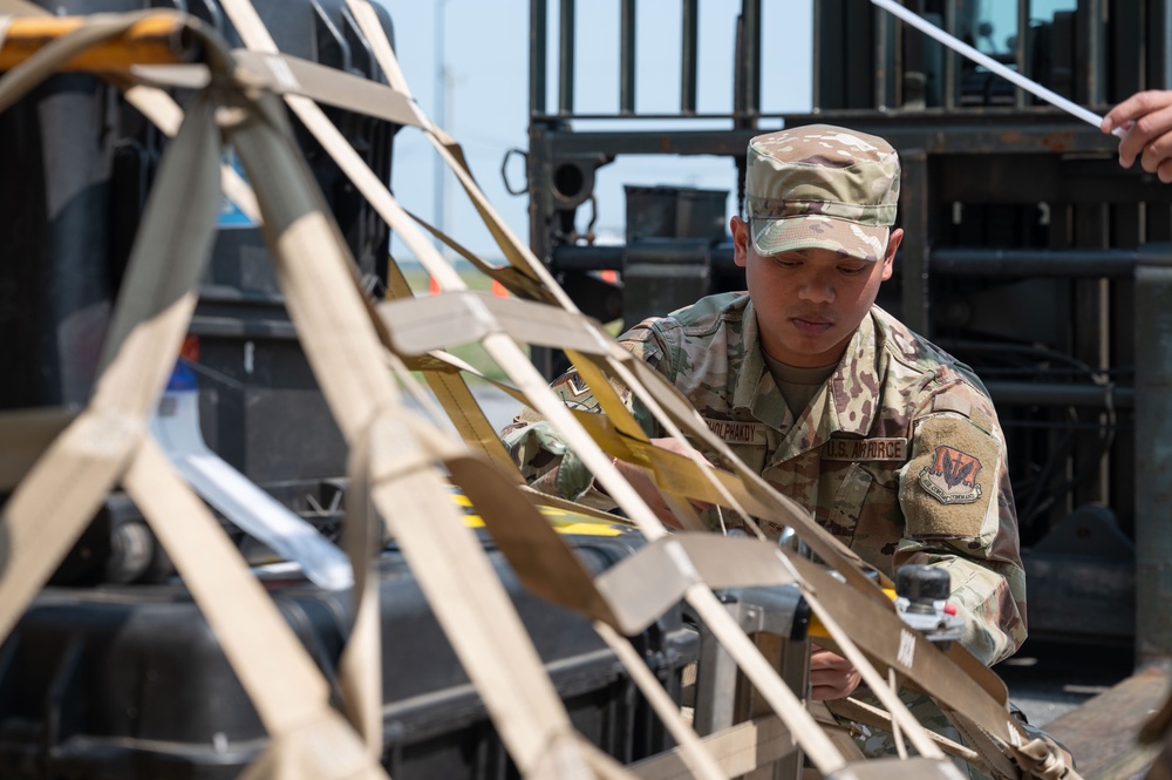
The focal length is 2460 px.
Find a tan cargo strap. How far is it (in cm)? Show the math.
Position in the image: (452, 392)
Edge pixels: (387, 268), (518, 483)
Size in pixels = √((518 - 387)² + (483 - 268)²) = 252 px
Physical size ≈ 26.3 cm
Depth = focal length · physical size / size in pixels = 2460 · 26.3 / 252 = 256.7 cm
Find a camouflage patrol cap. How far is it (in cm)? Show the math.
Position in the image: (822, 191)
Edge pixels: (745, 185), (898, 196)
Size in pixels = √((898 - 745)² + (196 - 185)²) = 153 px
Physical size ≈ 18.4 cm
Depth = focal length · physical size / size in pixels = 2460 · 18.4 / 153 = 295.8 cm
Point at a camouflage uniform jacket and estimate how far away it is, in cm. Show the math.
Position in the image: (839, 452)
Edge pixels: (572, 371), (1015, 522)
Size in pixels = √((1015 - 572)² + (522 - 371)²) = 468 px
Physical size ≈ 57.7 cm
Depth = focal length · physical size / size in pixels = 2460 · 57.7 / 468 = 303.3 cm
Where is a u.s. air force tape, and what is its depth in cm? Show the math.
Position in the image: (865, 449)
Edge pixels: (822, 450), (906, 449)
Size in pixels = √((906 - 822)² + (450 - 449)²) = 84 px
Physical size ≈ 10.4 cm
Depth = focal length · physical size / size in pixels = 2460 · 10.4 / 84 = 304.6 cm
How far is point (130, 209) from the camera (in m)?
2.07
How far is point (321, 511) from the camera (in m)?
2.17
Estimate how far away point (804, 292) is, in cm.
296.2
